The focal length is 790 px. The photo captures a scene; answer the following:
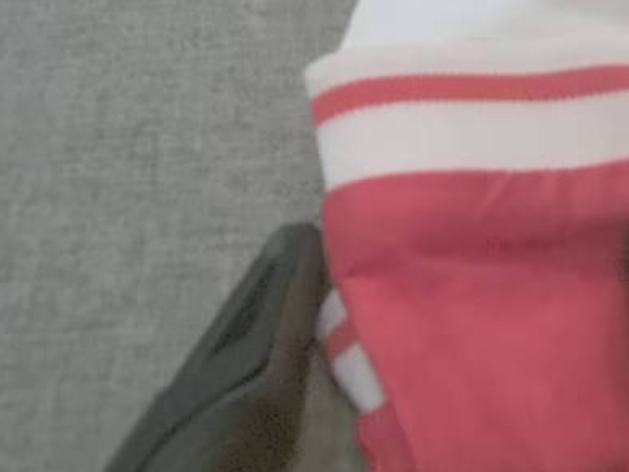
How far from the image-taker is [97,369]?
10.1 cm

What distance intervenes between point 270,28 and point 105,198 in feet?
0.123

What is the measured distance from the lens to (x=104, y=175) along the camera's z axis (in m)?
0.116

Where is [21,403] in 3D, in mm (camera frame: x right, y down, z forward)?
(-33, 19, 100)

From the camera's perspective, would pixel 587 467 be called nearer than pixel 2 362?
Yes

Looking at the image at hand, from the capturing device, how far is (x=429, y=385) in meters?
0.086

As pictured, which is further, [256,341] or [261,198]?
[261,198]

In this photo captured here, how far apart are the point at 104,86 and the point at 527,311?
0.237 ft

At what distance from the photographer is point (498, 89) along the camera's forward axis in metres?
0.099

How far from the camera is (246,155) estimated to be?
11.4 centimetres

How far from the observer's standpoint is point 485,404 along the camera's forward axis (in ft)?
0.276

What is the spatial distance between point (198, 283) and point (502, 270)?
3.8 centimetres

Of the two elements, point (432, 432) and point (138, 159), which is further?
point (138, 159)

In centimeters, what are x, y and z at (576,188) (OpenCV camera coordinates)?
(3.2, -0.6, 9.4)

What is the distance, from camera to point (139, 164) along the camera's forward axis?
0.380 feet

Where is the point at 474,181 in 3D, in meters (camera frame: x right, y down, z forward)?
(0.019, -0.007, 0.094)

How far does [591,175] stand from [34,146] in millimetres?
77

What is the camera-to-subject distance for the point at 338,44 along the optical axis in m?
0.124

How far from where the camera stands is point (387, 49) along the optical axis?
10.2 centimetres

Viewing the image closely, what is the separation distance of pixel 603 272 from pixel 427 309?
2.3cm

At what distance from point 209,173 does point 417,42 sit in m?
0.034
